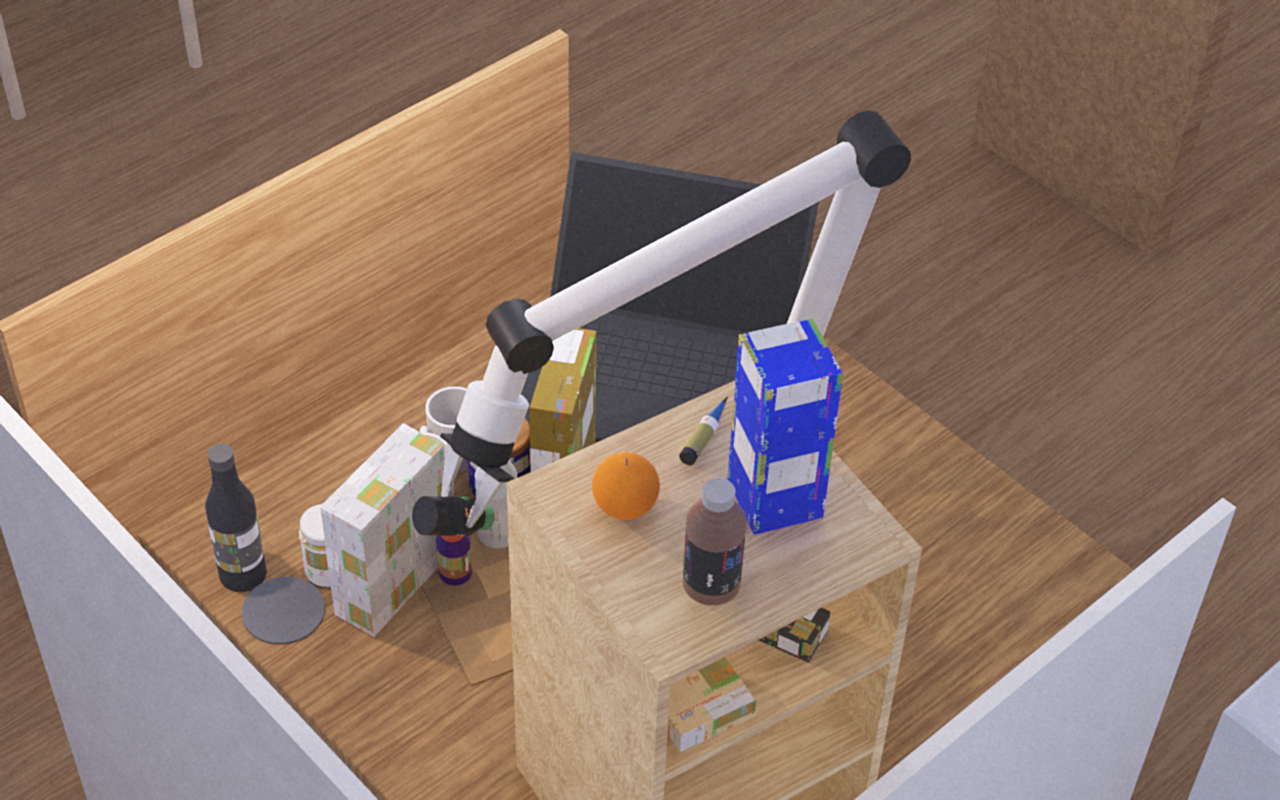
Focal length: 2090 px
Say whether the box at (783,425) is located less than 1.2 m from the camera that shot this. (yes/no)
No.
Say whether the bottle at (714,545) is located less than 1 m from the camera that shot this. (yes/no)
No.
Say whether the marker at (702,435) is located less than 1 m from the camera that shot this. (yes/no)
No.
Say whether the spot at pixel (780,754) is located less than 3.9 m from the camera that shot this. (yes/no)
Yes.
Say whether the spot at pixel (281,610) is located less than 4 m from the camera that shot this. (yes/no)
Yes.
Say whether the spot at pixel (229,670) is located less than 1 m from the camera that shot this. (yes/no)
No.
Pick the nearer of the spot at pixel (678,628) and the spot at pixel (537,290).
The spot at pixel (678,628).
